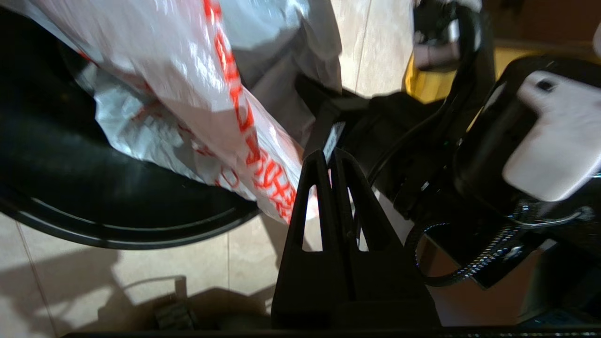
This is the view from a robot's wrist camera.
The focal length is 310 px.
how far away is point (114, 255) from the camera in this shot
a) 0.523 m
b) 0.283 m
c) 0.969 m
d) 1.793 m

a)

Hey, which is nearer the camera, point (54, 308) or point (376, 48)?
a) point (376, 48)
b) point (54, 308)

b)

What is the distance between the camera and point (302, 283)?
a) 0.078 m
b) 0.030 m
c) 0.018 m
d) 0.048 m

a)

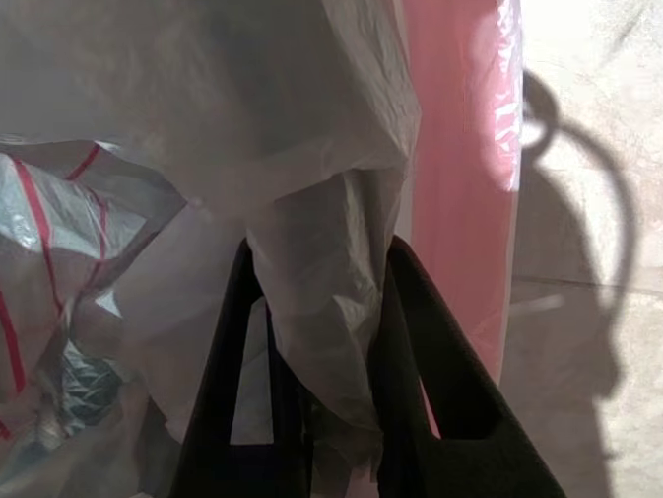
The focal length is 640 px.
how far away is point (623, 334) from the camera in this shot
a) 0.427 m
b) 0.214 m

a)

What is the distance between the camera and point (534, 321)?
a) 0.882 m
b) 0.427 m
c) 1.821 m

b)

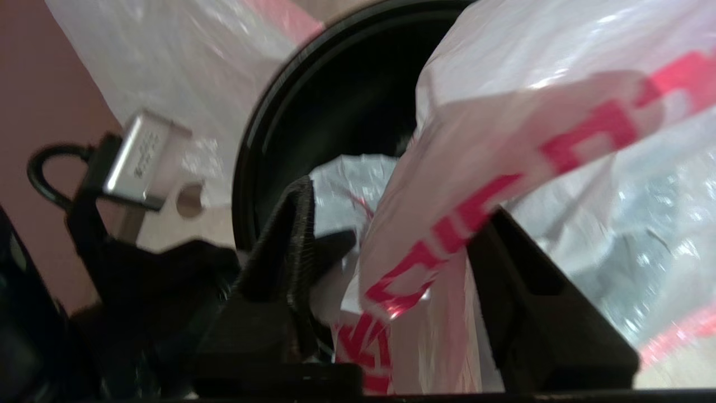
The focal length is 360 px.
how far away is point (206, 28) from the camera in this shot
a) 1.105 m
b) 2.161 m
c) 0.566 m
d) 0.289 m

d)

What is the distance between the camera and point (19, 118)?
a) 0.232 m
b) 0.367 m

b)

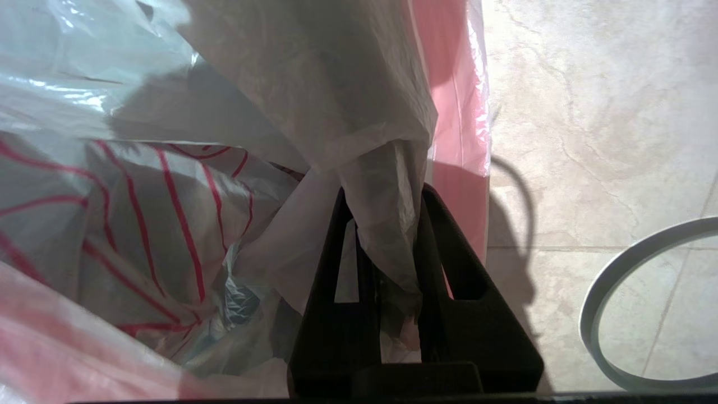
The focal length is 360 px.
how far away is point (661, 252) from the camera in this shot
a) 0.407 m
b) 0.193 m
c) 0.092 m

a)

What is the distance between the camera and point (529, 16)?
a) 0.171 m
b) 0.328 m
c) 0.633 m

b)

